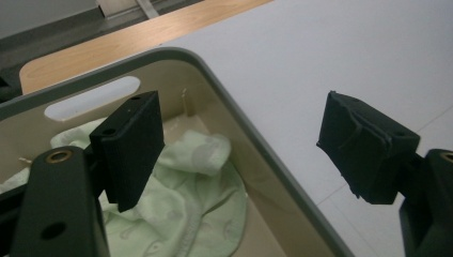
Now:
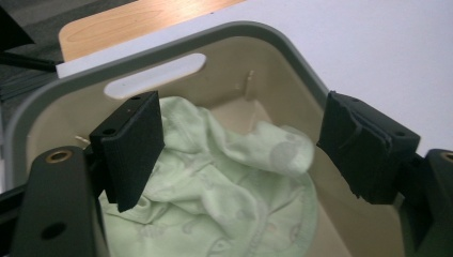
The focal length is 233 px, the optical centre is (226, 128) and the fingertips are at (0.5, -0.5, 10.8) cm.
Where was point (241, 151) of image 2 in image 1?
[170, 157]
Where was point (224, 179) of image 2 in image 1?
[158, 185]
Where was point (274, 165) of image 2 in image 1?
[195, 165]
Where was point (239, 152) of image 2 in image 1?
[169, 158]
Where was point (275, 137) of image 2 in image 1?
[196, 141]
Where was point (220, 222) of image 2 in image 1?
[152, 223]
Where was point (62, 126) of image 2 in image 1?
[6, 148]
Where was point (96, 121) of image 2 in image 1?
[40, 143]
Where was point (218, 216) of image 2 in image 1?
[150, 218]
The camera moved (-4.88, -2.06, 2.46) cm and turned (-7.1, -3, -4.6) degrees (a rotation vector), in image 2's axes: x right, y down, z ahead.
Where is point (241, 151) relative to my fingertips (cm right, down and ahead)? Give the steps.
Match in image 1: (170, 157)
Lens distortion: small
With the camera's turn undone = (170, 157) rotated by (7.1, 3, 4.6) degrees = (182, 124)
Parallax in x = 182 - 241 = -59 px
Pixels from centre = 182 - 226 = -44 px
Depth = (focal length * move right - pixels from centre * move ahead) / parallax = (233 * (-4.88) - (-44) * 2.46) / (-59) = (-1137.04 - (-108.24)) / (-59) = -1028.8 / (-59) = 17.4 cm
Right of the camera = (x - centre x) * depth / focal length = (241 - 226) * 17.4 / 233 = 1.1 cm
Down from the camera = (y - centre y) * depth / focal length = (151 - 128) * 17.4 / 233 = 1.7 cm
Offset = (right, down, depth) - fingertips = (1.1, 1.7, 17.4) - (0.5, -0.5, 10.8) = (0.6, 2.2, 6.6) cm
Between the fingers? no
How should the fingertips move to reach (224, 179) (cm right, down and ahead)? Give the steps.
Match in image 1: (158, 185)
Lens distortion: small
With the camera's turn undone = (158, 185) rotated by (7.1, 3, 4.6) degrees = (169, 150)
Parallax in x = 169 - 224 = -55 px
Pixels from centre = 169 - 226 = -57 px
Depth = (focal length * move right - pixels from centre * move ahead) / parallax = (233 * (-4.88) - (-57) * 2.46) / (-55) = (-1137.04 - (-140.22)) / (-55) = -996.82 / (-55) = 18.1 cm
Right of the camera = (x - centre x) * depth / focal length = (224 - 226) * 18.1 / 233 = -0.2 cm
Down from the camera = (y - centre y) * depth / focal length = (179 - 128) * 18.1 / 233 = 4.0 cm
Offset = (right, down, depth) - fingertips = (-0.2, 4.0, 18.1) - (0.5, -0.5, 10.8) = (-0.7, 4.5, 7.3) cm
Between the fingers? no
